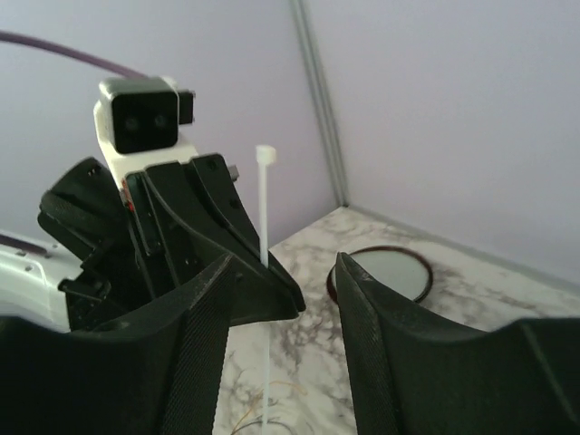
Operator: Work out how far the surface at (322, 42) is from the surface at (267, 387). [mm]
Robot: approx 764 mm
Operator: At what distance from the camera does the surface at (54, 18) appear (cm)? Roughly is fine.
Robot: 60 cm or so.
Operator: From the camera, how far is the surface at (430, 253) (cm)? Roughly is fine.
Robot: The surface at (430, 253) sits about 75 cm away.
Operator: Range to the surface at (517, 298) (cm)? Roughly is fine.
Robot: It's roughly 59 cm from the lens.
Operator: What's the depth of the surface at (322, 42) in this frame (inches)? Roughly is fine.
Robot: Around 34 in.
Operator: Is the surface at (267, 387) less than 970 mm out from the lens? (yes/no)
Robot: yes
